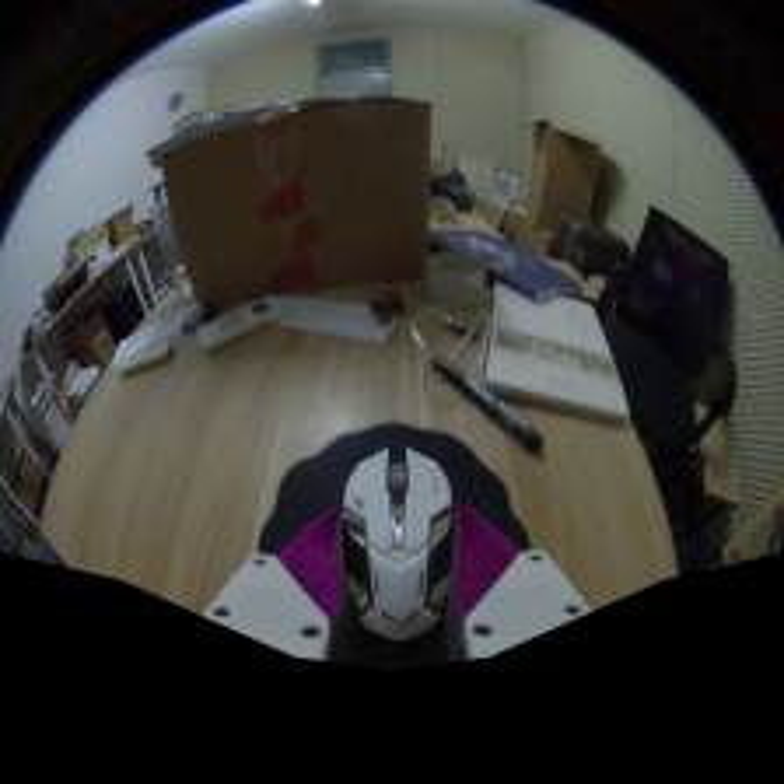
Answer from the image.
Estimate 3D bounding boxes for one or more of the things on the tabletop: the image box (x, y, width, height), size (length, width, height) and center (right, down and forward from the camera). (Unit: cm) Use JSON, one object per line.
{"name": "black pen", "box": [434, 360, 108, 92], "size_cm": [13.4, 1.7, 1.6], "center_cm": [9.0, 1.1, 28.6]}

